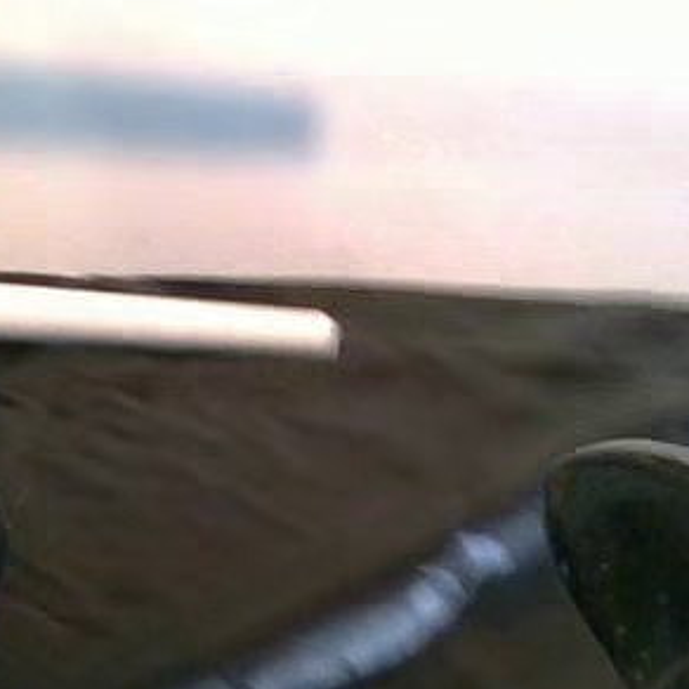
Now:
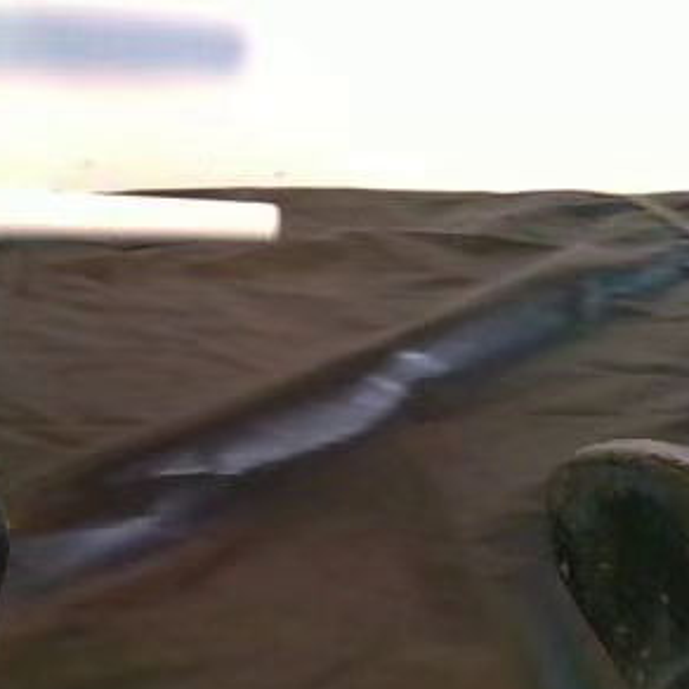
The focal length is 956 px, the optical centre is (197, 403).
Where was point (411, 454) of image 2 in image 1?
[467, 680]
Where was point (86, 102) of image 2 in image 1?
[141, 174]
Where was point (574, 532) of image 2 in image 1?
on the gripper
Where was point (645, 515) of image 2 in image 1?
on the gripper
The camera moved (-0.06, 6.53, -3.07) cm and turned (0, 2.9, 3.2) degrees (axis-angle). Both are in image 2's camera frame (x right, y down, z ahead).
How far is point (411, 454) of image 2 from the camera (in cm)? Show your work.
Same point in image 1: (467, 680)
Lens distortion: small
Corrected for the turn = (467, 680) rotated by (0, -2.9, -3.2) degrees = (430, 662)
Disparity in y = 662 - 454 = 208 px
Pixels from centre = 662 - 403 = 259 px
Depth = (focal length * move down - pixels from centre * move ahead) / disparity = (956 * 6.53 - 259 * (-3.07)) / 208 = (6242.68 - (-795.13)) / 208 = 7037.81 / 208 = 33.8 cm
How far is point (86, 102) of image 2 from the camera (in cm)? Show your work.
Same point in image 1: (141, 174)
Lens distortion: small
Corrected for the turn = (141, 174) rotated by (0, -2.9, -3.2) degrees = (80, 178)
Disparity in y = 178 - 102 = 76 px
Pixels from centre = 178 - 403 = -225 px
Depth = (focal length * move down - pixels from centre * move ahead) / disparity = (956 * 6.53 - (-225) * (-3.07)) / 76 = (6242.68 - 690.75) / 76 = 5551.93 / 76 = 73.1 cm
